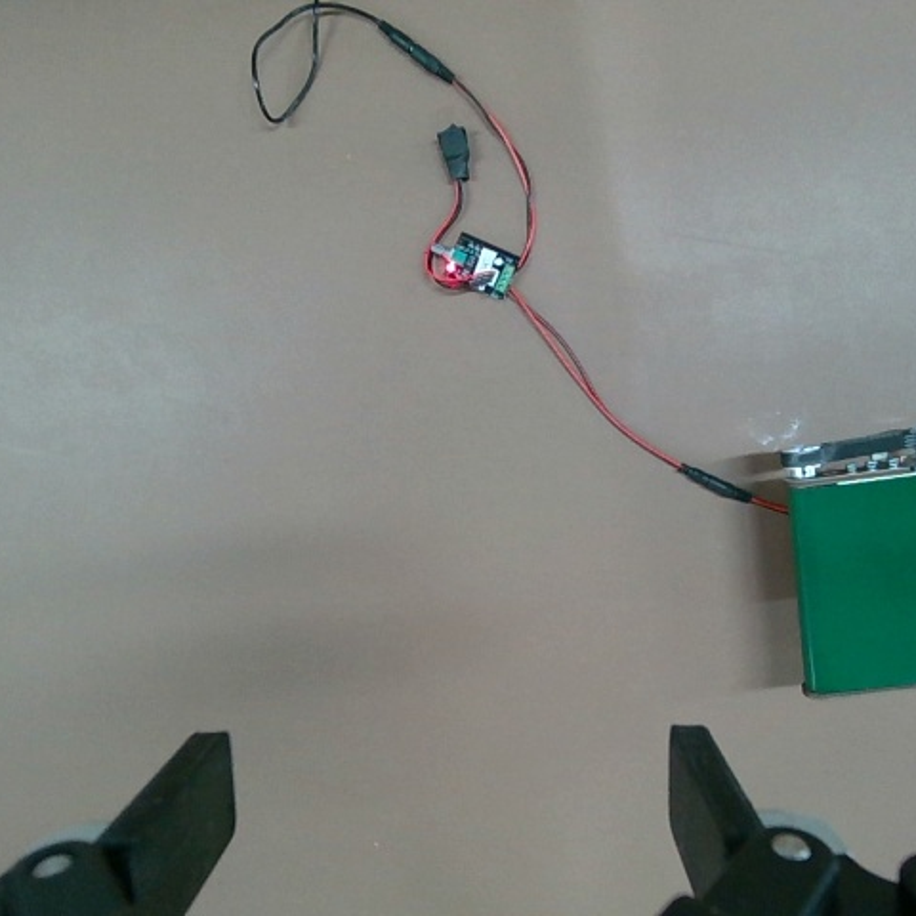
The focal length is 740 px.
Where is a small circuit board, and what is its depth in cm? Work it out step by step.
Position in the image: (485, 262)
Edges: (453, 254), (512, 280)
Size in the image = sqrt((512 - 453)^2 + (280 - 254)^2) = 64 px
Real size: about 4.8 cm
Distance = focal length * real size / size in the image = 740 * 4.8 / 64 = 55.5 cm
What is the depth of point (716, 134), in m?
0.543
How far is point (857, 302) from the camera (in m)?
0.553
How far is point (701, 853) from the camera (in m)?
0.126
